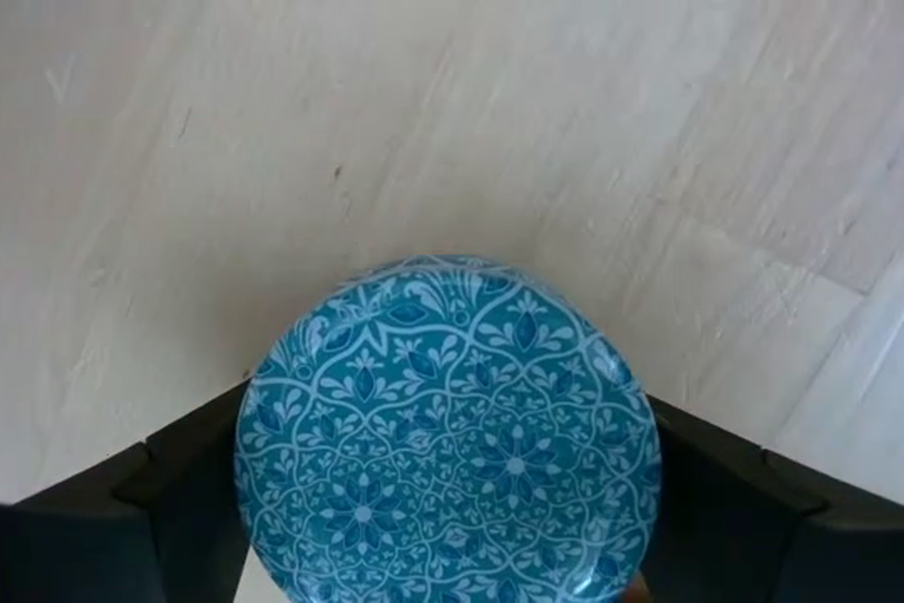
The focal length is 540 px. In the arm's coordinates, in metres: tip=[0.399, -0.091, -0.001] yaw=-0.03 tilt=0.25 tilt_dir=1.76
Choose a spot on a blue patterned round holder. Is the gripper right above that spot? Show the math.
Blue patterned round holder: pixel (449, 443)
Where the gripper would land: (431, 402)
Offset right in the picture ≈ 0.001 m
Offset up in the picture ≈ 0.005 m (measured parallel to the ground, though from here the point appears below the landing spot)
Picture right, in the arm's axes = (cos(yaw), sin(yaw)) = (cos(-0.03), sin(-0.03)) = (1.000, -0.030)
Picture up, in the arm's axes = (-sin(yaw), cos(yaw)) = (0.030, 1.000)
Move = offset right · picture right + offset up · picture up = 0.001 · (1.000, -0.030) + 0.005 · (0.030, 1.000) = (0.001, 0.005) m
Target = tip + move = (0.399, -0.091) + (0.001, 0.005) = (0.400, -0.086) m
Length of the move = √(0.001² + 0.005²) = 0.005 m
Lined up (within 0.02 m)? 0.005 < 0.02, so yes
